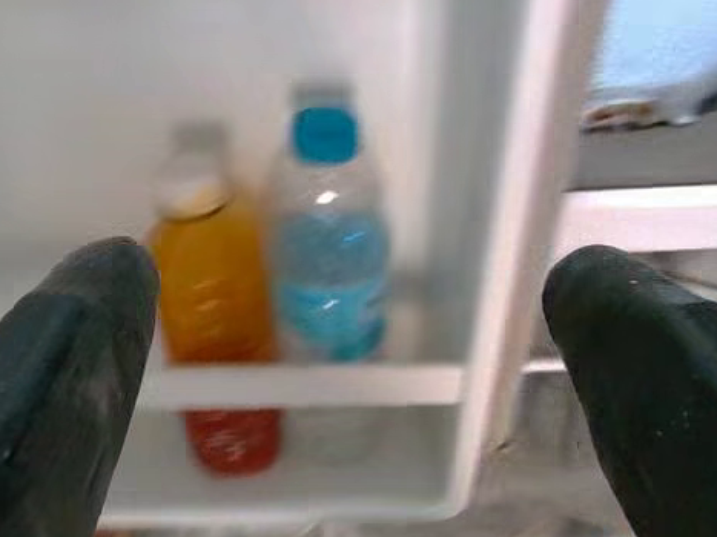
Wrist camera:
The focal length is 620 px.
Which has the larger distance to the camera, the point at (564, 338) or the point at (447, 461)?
The point at (447, 461).
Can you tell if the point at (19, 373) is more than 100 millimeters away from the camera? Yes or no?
No.
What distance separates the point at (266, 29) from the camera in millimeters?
269 millimeters.
